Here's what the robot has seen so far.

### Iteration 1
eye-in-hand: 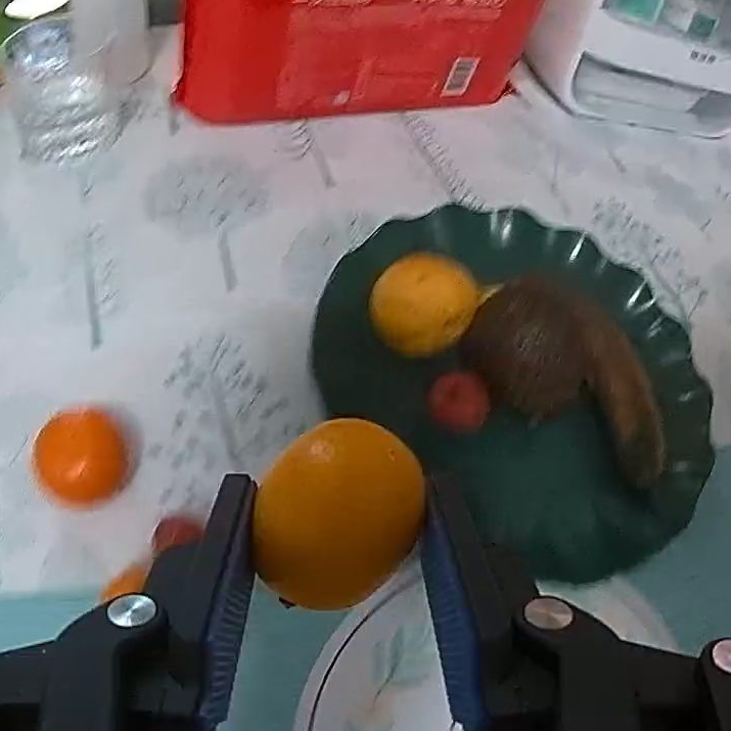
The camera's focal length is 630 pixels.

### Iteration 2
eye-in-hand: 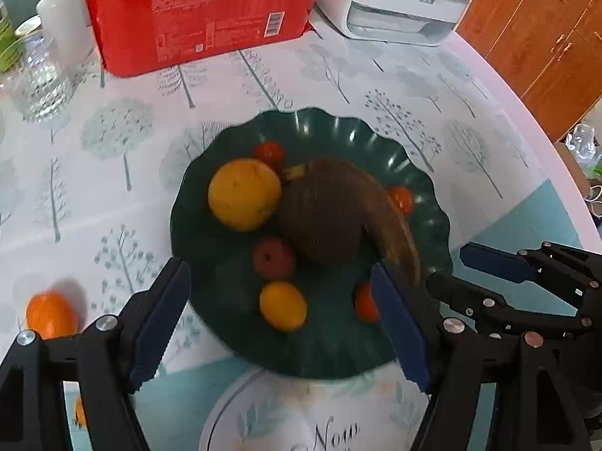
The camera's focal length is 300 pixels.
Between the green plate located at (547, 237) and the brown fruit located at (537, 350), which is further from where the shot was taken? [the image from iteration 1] the green plate
